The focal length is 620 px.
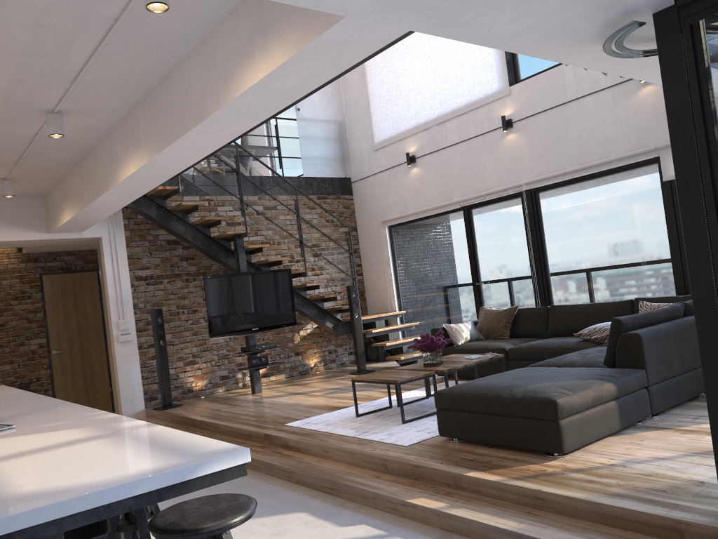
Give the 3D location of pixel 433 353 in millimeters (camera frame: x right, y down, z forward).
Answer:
(659, 655, 5484)

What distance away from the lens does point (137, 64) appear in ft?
12.7

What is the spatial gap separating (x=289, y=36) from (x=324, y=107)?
23.0ft

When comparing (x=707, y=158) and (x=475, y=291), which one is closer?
(x=707, y=158)

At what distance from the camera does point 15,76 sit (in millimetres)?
3824

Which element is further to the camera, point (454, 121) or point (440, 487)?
point (454, 121)

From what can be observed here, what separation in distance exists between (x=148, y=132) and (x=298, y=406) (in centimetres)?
318

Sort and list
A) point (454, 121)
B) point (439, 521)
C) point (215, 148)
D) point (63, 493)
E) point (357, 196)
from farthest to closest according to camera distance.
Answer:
point (357, 196) → point (454, 121) → point (215, 148) → point (439, 521) → point (63, 493)

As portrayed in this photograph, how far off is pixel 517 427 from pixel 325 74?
90.5 inches

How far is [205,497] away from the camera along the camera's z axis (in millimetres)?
2196

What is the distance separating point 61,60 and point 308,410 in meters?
3.75

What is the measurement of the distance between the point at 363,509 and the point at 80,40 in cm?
313

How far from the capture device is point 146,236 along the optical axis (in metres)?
7.93

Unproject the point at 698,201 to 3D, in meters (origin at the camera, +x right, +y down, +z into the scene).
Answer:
(1.34, -0.30, 2.45)

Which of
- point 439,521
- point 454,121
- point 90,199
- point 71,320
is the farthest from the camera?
point 71,320

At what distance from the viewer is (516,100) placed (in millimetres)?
7377

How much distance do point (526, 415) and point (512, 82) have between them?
16.4ft

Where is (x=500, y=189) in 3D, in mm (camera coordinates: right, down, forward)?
(1739, -1092, 7615)

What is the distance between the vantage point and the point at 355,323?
843 cm

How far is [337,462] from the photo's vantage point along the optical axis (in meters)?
4.45

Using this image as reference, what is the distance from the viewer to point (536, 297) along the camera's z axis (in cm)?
745

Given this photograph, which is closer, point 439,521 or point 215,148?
point 439,521

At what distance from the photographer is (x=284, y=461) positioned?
15.3ft
